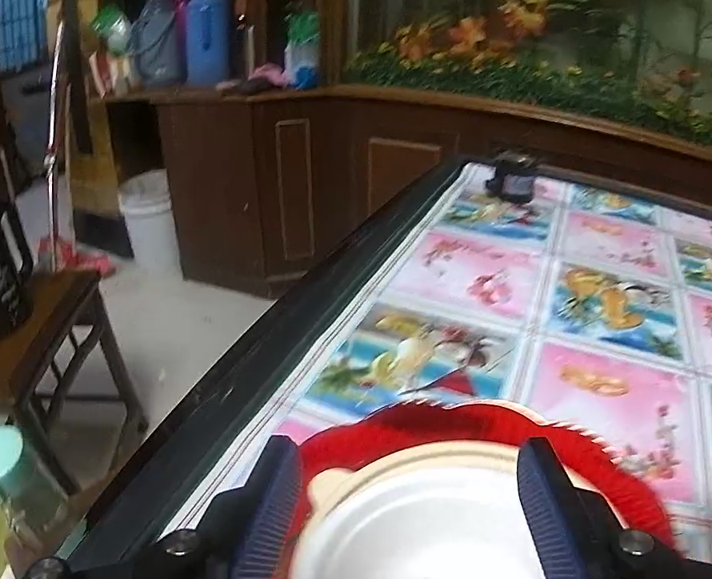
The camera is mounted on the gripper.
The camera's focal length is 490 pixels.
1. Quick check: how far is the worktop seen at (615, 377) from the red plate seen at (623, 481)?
Approximately 13.9 cm.
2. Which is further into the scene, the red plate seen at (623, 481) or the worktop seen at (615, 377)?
The worktop.
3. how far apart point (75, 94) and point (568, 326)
Approximately 204.2 cm.
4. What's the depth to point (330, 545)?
Approximately 17.0 cm.
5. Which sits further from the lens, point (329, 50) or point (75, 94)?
Point (75, 94).
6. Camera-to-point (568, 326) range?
Approximately 37.3 cm.
